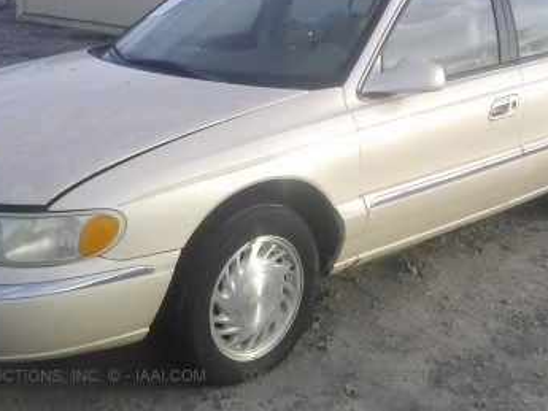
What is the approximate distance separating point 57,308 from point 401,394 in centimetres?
140

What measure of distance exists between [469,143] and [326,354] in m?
1.25

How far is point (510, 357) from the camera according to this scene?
4.00 metres

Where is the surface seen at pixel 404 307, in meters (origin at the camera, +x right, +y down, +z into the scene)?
(0.61, 0.47, 4.45)

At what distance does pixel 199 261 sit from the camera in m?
3.33

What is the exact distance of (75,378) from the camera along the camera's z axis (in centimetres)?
365

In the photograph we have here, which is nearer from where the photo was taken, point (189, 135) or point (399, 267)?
point (189, 135)

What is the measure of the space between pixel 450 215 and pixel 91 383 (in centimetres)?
189

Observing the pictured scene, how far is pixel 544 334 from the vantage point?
13.9ft

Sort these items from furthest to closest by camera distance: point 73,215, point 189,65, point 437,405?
point 189,65 → point 437,405 → point 73,215

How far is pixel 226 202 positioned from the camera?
342cm

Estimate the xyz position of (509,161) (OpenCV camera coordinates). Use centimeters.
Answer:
(116, -22, 472)

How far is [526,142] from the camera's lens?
483cm

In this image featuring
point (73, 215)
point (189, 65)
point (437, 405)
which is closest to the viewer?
point (73, 215)

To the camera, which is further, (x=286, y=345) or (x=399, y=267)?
(x=399, y=267)

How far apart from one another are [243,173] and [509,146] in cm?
182

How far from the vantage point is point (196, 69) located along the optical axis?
4194 millimetres

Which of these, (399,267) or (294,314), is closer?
(294,314)

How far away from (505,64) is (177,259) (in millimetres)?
2261

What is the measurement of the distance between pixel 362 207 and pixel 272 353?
717 mm

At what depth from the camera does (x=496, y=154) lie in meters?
4.64

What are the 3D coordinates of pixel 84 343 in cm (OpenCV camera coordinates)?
(-63, 46, 314)

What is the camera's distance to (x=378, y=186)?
401cm
